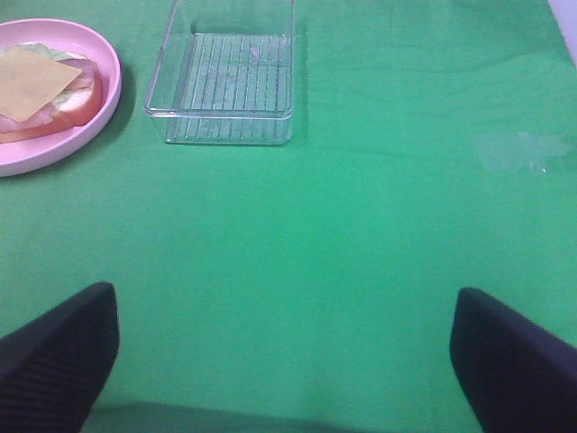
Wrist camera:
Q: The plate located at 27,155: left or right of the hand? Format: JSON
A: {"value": "left"}
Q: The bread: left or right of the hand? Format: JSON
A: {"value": "left"}
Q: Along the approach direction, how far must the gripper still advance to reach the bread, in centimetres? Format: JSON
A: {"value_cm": 33.2}
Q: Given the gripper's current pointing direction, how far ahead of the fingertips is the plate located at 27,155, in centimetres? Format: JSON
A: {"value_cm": 30.4}
